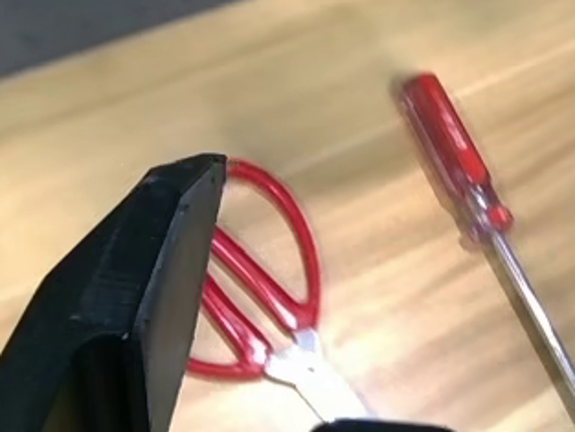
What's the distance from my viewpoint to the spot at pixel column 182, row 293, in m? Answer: 0.104 m or so.
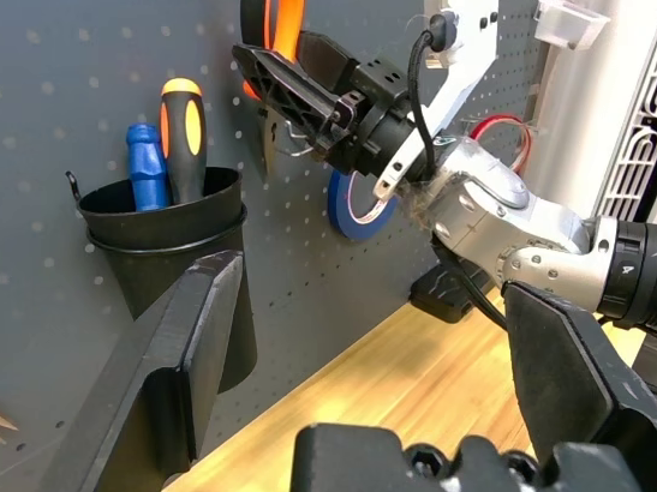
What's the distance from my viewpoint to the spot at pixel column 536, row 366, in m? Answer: 0.106 m or so.
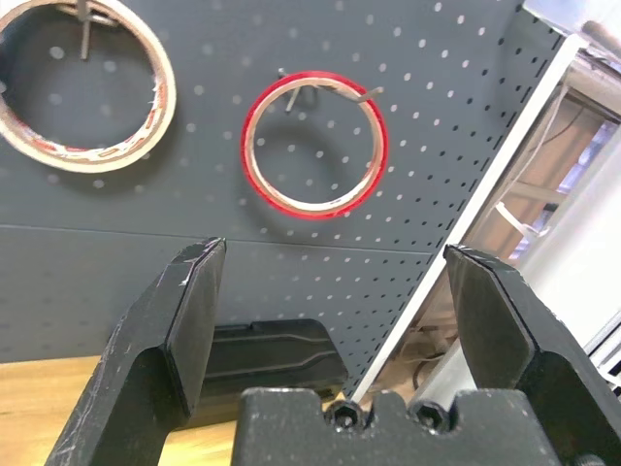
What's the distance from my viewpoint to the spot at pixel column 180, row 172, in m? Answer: 0.265 m or so.
